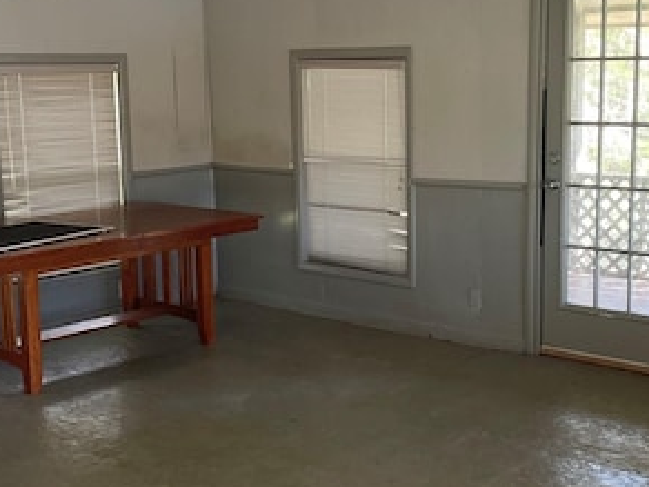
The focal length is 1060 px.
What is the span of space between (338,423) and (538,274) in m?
1.61

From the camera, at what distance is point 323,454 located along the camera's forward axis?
174 inches

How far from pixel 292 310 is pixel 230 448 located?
101 inches

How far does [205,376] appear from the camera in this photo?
5.56m

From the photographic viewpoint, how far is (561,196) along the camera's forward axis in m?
5.63

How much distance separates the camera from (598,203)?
5.51 m

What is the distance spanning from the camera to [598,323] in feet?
18.3

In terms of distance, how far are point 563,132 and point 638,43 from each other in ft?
1.98

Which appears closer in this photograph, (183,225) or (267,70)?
(183,225)

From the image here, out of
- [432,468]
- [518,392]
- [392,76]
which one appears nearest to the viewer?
[432,468]

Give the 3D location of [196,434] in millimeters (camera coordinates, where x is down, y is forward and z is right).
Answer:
(851, 4685, -568)

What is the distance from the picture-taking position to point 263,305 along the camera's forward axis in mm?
7198

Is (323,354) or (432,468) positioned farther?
(323,354)

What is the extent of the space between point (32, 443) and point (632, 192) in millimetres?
3151

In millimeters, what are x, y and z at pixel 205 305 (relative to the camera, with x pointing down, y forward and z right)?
(364, 6145, -691)

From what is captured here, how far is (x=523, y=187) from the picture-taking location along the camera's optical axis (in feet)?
18.8

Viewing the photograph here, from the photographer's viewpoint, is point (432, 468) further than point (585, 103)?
No

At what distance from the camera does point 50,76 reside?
252 inches

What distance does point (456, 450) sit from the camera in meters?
4.44

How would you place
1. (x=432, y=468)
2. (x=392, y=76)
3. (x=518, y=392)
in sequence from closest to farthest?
1. (x=432, y=468)
2. (x=518, y=392)
3. (x=392, y=76)

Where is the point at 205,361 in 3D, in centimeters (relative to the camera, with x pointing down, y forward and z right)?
(65, 585, -66)

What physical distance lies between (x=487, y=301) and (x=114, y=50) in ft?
9.27

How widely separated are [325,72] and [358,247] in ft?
3.68
